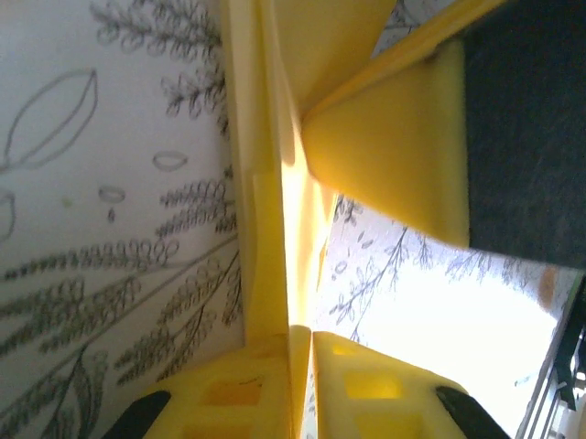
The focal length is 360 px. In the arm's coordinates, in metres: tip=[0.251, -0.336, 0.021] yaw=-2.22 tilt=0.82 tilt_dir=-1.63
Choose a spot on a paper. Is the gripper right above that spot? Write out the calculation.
Paper: at (121, 264)
Spot straight below the gripper: (300, 349)
Offset right in the image ≈ -0.043 m
Offset up in the image ≈ 0.027 m
Image right, in the arm's axes = (cos(yaw), sin(yaw)) = (cos(-2.22), sin(-2.22)) = (-0.605, -0.797)
Image up, in the arm's axes = (-sin(yaw), cos(yaw)) = (0.797, -0.605)
Move = offset right × image right + offset up × image up = -0.043 × (-0.605, -0.797) + 0.027 × (0.797, -0.605) = (0.048, 0.018) m
Goal = tip + move = (0.251, -0.336) + (0.048, 0.018) = (0.299, -0.318) m
Distance to move = √(0.048² + 0.018²) = 0.051 m
Lined up (within 0.02 m)? 0.051 ≥ 0.02, so no
